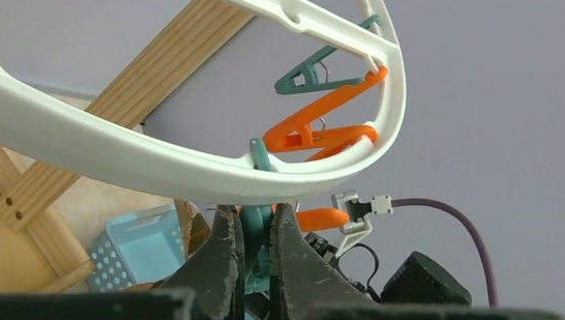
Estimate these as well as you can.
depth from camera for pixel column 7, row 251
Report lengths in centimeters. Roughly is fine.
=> 51 cm from the camera.
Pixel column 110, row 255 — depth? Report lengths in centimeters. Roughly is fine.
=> It's about 55 cm away.
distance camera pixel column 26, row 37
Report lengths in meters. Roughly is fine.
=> Around 0.67 m.
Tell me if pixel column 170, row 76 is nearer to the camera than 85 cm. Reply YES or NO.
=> YES
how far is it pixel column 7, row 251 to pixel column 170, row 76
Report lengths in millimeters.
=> About 300 mm, straight-line.
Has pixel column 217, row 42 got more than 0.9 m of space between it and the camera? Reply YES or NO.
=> NO
